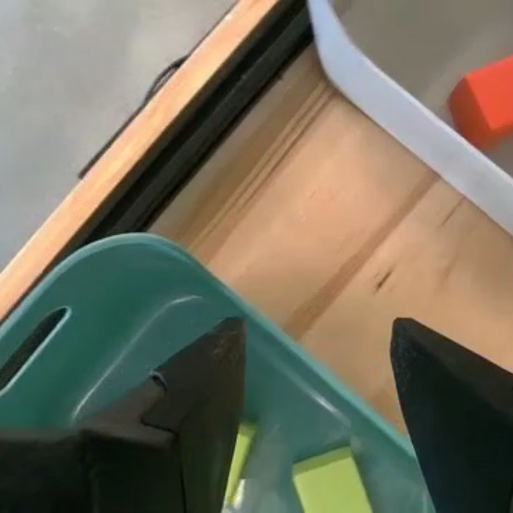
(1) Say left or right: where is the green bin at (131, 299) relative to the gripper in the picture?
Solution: left
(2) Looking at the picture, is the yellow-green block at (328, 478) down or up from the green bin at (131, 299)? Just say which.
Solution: down
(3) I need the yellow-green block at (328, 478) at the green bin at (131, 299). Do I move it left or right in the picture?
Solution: left
